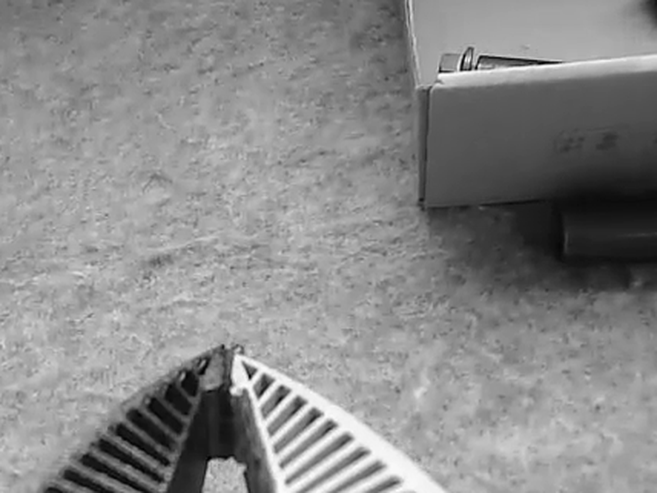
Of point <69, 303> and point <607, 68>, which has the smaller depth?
point <607, 68>
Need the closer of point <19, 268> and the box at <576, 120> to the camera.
box at <576, 120>
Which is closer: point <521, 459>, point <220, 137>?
point <521, 459>
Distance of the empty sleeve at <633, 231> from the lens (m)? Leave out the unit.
0.187
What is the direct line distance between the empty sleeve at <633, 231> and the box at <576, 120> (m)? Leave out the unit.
0.032
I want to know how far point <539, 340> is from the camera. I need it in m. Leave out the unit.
0.189
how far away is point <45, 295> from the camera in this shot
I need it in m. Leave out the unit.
0.215
